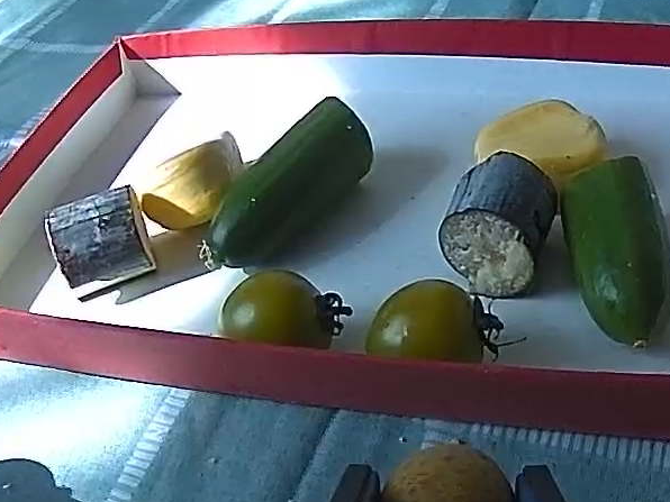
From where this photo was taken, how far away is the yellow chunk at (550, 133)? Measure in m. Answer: 0.307 meters, roughly.
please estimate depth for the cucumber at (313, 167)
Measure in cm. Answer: Roughly 30.3 centimeters.
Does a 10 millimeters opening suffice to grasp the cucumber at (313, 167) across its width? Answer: No
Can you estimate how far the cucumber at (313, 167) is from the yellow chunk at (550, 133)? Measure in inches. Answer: Looks like 3.5 inches.
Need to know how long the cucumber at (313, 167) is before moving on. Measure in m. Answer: Somewhere around 0.078 meters.
